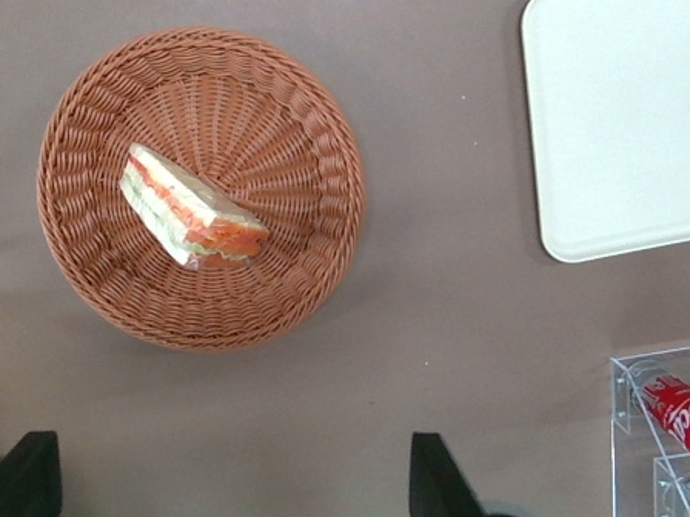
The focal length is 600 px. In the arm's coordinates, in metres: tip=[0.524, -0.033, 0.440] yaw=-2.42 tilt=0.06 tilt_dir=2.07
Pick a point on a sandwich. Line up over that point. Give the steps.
Sandwich: at (196, 223)
Where the gripper would land: (275, 206)
Error right in the image ~ -0.060 m
Error up in the image ~ 0.004 m
Image right, in the arm's axes = (cos(yaw), sin(yaw)) = (cos(-2.42), sin(-2.42)) = (-0.751, -0.661)
Image up, in the arm's axes = (-sin(yaw), cos(yaw)) = (0.661, -0.751)
Move = error right * image right + error up * image up = -0.060 * (-0.751, -0.661) + 0.004 * (0.661, -0.751) = (0.048, 0.037) m
Goal = tip + move = (0.524, -0.033) + (0.048, 0.037) = (0.572, 0.004) m
Distance to move = sqrt(0.048**2 + 0.037**2) = 0.061 m
Lined up to begin with (within 0.02 m)? 0.061 >= 0.02, so no
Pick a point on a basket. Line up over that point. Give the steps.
Basket: at (213, 97)
Where the gripper would land: (275, 206)
Error right in the image ~ -0.056 m
Error up in the image ~ 0.104 m
Image right, in the arm's axes = (cos(yaw), sin(yaw)) = (cos(-2.42), sin(-2.42)) = (-0.751, -0.661)
Image up, in the arm's axes = (-sin(yaw), cos(yaw)) = (0.661, -0.751)
Move = error right * image right + error up * image up = -0.056 * (-0.751, -0.661) + 0.104 * (0.661, -0.751) = (0.111, -0.041) m
Goal = tip + move = (0.524, -0.033) + (0.111, -0.041) = (0.635, -0.074) m
Distance to move = sqrt(0.111**2 + (-0.041)**2) = 0.118 m
Lined up to begin with (within 0.02 m)? 0.118 >= 0.02, so no
